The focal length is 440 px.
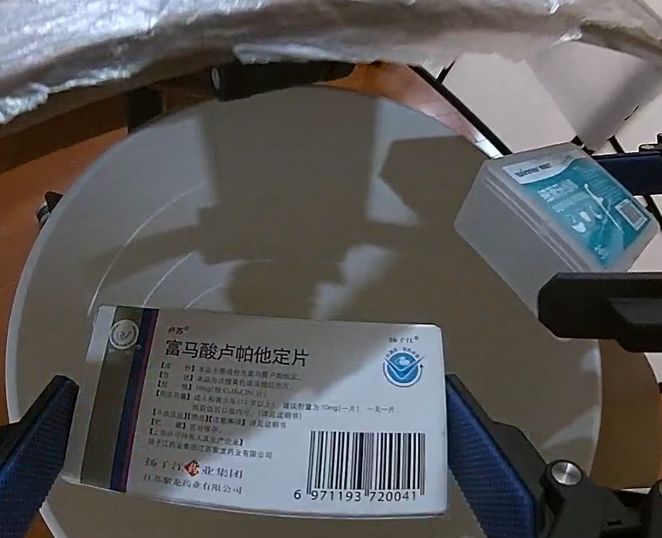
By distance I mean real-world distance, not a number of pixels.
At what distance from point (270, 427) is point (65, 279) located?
14.1 cm

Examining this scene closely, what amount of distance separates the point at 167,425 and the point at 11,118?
80 mm

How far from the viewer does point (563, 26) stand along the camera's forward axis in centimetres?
13.0

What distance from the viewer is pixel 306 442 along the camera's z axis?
101 mm

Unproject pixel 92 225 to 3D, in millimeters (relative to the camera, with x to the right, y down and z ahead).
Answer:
(-119, -22, 196)

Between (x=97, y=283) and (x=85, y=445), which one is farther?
(x=97, y=283)

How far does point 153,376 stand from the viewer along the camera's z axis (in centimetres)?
10.7

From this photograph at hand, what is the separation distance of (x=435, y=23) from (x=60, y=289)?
190 mm

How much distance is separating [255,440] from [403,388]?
40mm

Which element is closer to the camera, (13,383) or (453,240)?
(13,383)

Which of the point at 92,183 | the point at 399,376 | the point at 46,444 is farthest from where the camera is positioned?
the point at 92,183

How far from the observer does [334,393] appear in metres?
0.109

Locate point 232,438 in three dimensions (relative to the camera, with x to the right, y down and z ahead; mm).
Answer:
(-23, 42, 100)

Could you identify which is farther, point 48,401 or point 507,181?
point 507,181

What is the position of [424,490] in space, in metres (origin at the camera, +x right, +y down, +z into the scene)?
(0.025, 0.054, 0.097)

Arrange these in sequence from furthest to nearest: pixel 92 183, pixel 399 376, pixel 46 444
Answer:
pixel 92 183
pixel 399 376
pixel 46 444

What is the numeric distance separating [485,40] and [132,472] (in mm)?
152

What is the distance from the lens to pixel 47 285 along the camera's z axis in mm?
172

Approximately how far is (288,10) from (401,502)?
4.44 inches

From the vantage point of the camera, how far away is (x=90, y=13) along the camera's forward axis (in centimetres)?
6.2

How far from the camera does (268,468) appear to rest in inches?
3.81

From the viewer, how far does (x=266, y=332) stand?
11.8cm

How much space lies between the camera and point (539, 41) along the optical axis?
125 millimetres
